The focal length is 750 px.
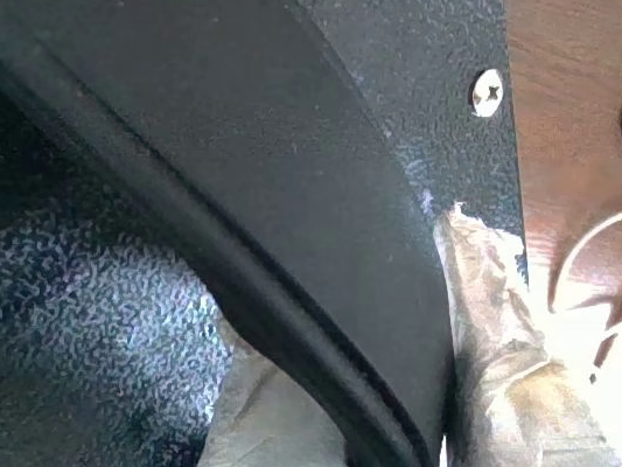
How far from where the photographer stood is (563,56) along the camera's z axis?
0.652 m

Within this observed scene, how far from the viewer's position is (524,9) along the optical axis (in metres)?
0.599

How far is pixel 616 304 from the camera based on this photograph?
2.712 feet

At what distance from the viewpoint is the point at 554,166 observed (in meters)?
0.689

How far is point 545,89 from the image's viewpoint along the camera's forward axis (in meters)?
0.650
